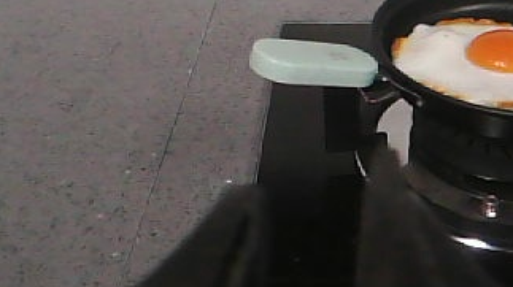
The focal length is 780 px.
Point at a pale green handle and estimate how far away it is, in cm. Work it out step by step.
Location: (293, 62)
Opposite edges: (250, 57), (376, 69)
Size in pixels = √((376 - 250)² + (69 - 57)²) = 127 px
Actual size ≈ 6.2 cm
Distance = focal length · actual size / size in pixels = 780 · 6.2 / 127 = 38.1 cm
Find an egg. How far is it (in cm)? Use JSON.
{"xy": [483, 62], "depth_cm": 42.9}
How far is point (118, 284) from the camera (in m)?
0.40
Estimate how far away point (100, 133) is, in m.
0.51
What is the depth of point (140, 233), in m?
0.43
